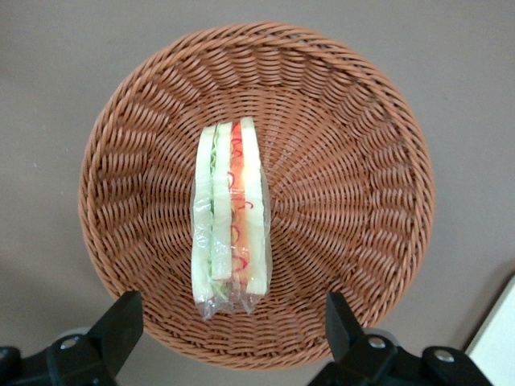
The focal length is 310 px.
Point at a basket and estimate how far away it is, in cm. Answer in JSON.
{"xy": [345, 201], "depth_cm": 29.6}
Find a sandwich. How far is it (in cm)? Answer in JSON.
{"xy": [228, 213], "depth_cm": 20.1}
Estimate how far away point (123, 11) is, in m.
0.282
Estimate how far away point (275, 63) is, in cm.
25.5
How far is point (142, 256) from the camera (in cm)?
29.8
